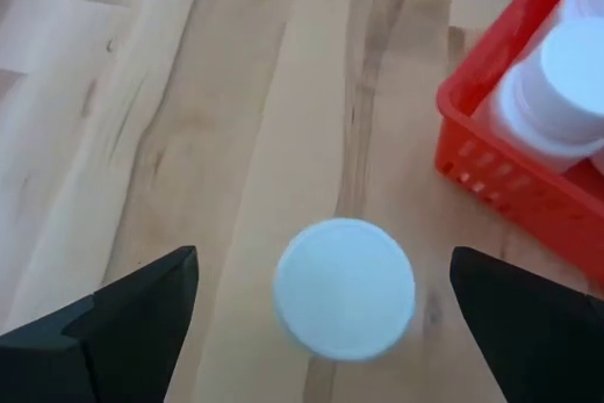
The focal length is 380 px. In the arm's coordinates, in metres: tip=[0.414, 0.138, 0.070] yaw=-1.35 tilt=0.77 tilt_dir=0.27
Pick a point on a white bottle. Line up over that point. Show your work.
White bottle: at (580, 91)
Where the gripper would land: (327, 263)
Error right in the picture ≈ 0.073 m
Error up in the picture ≈ 0.044 m
Picture right, in the arm's axes = (cos(yaw), sin(yaw)) = (cos(-1.35), sin(-1.35)) = (0.219, -0.976)
Picture up, in the arm's axes = (-sin(yaw), cos(yaw)) = (0.976, 0.219)
Move = error right · picture right + error up · picture up = 0.073 · (0.219, -0.976) + 0.044 · (0.976, 0.219) = (0.059, -0.062) m
New position = tip + move = (0.414, 0.138) + (0.059, -0.062) = (0.473, 0.076) m
Distance to move = √(0.059² + (-0.062)²) = 0.086 m
Lined up before the move (within 0.02 m)? 0.086 ≥ 0.02, so no
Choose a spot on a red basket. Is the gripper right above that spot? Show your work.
Red basket: at (592, 218)
Where the gripper would land: (327, 263)
Error right in the picture ≈ 0.084 m
Error up in the picture ≈ 0.014 m
Picture right, in the arm's axes = (cos(yaw), sin(yaw)) = (cos(-1.35), sin(-1.35)) = (0.219, -0.976)
Picture up, in the arm's axes = (-sin(yaw), cos(yaw)) = (0.976, 0.219)
Move = error right · picture right + error up · picture up = 0.084 · (0.219, -0.976) + 0.014 · (0.976, 0.219) = (0.032, -0.079) m
New position = tip + move = (0.414, 0.138) + (0.032, -0.079) = (0.446, 0.059) m
Distance to move = √(0.032² + (-0.079)²) = 0.085 m
Lined up (within 0.02 m)? 0.085 ≥ 0.02, so no
